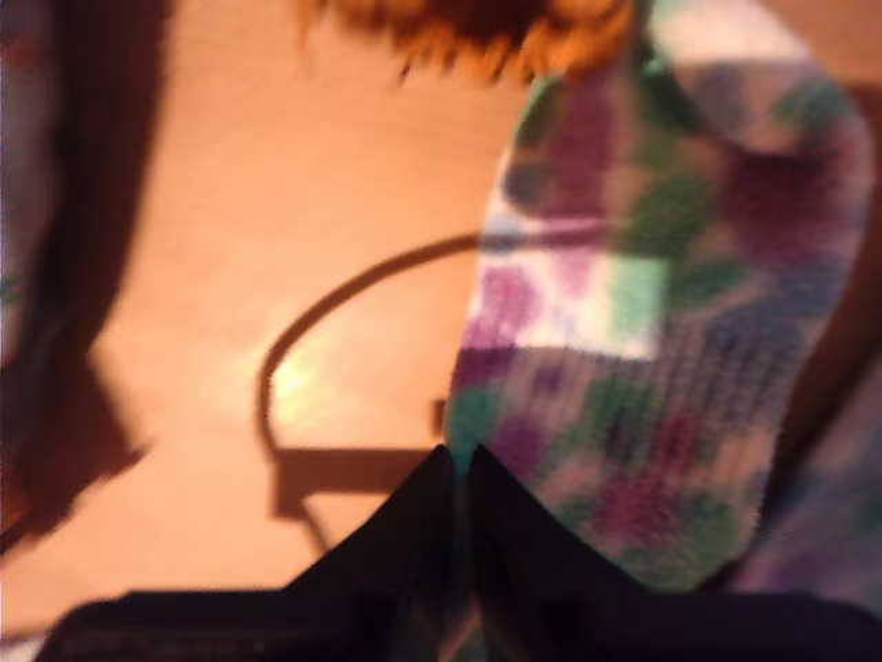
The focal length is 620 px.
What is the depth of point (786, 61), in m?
0.133
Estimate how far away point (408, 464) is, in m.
0.153
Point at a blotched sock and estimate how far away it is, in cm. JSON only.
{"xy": [648, 345], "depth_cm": 13.7}
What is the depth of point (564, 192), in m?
0.137
